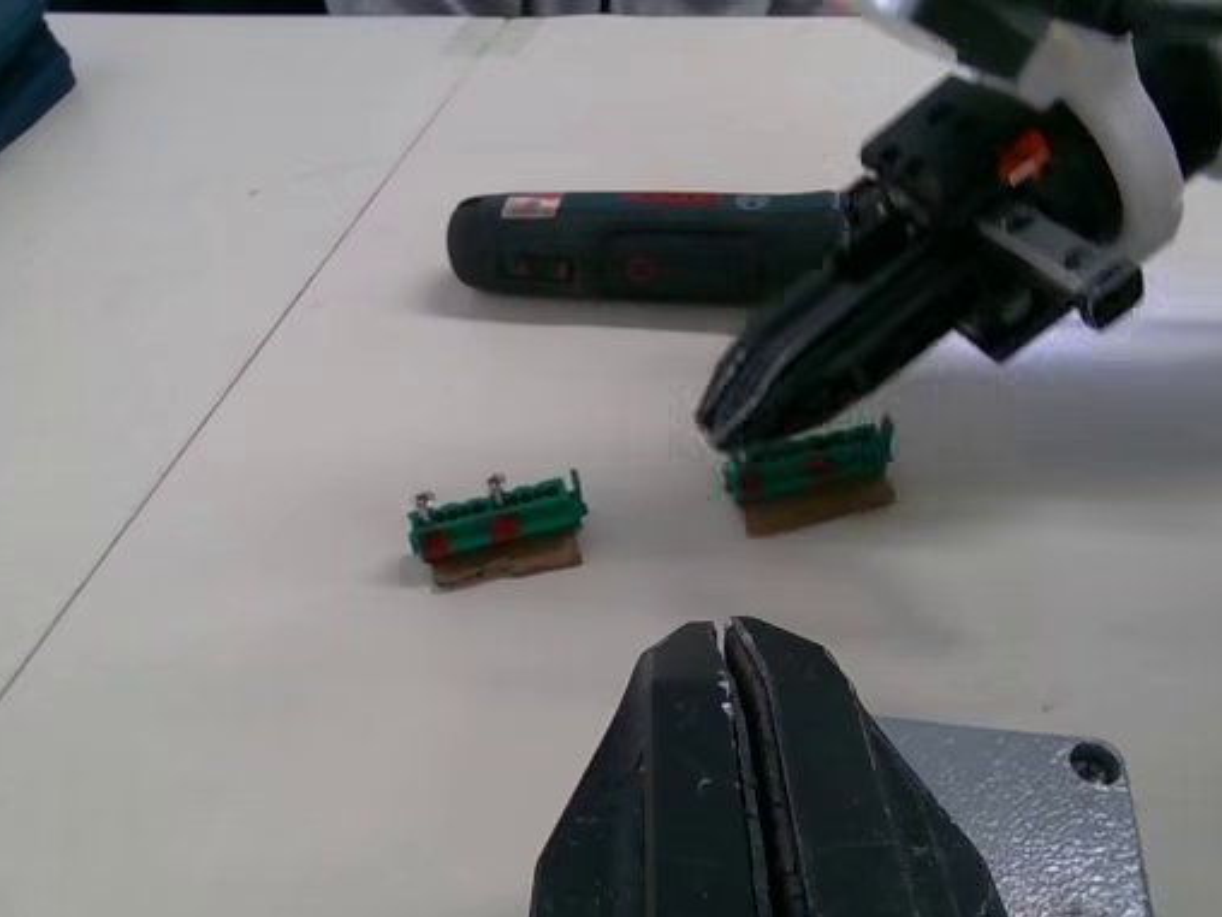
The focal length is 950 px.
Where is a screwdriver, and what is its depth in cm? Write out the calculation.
Pixel: (643, 244)
Edges: (644, 193), (644, 302)
Span in pixels = 302 - 193 = 109 px
True span ≈ 3.6 cm
Depth = focal length * true span / span in pixels = 950 * 3.6 / 109 = 31.4 cm
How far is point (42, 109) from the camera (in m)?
0.481
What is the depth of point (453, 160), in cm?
43.9
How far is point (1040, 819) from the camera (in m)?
0.142
